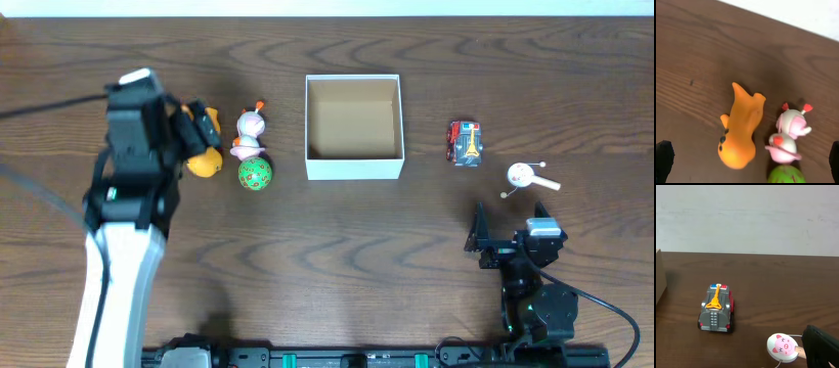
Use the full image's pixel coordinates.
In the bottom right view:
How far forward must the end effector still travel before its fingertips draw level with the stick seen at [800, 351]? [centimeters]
Around 12 centimeters forward.
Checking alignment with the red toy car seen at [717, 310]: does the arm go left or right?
Left.
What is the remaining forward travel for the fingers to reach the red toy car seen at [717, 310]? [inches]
6 inches along the approach axis.
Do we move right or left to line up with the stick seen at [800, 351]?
From what I can see, right.
